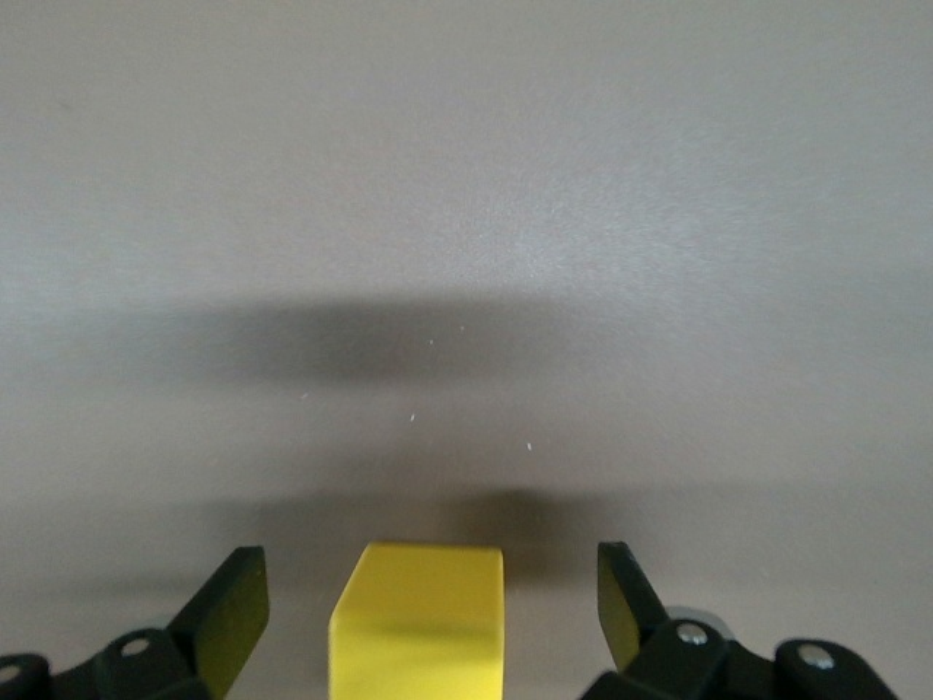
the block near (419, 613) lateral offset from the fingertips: left: 0.004 m
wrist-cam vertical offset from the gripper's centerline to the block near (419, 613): down: 0.015 m
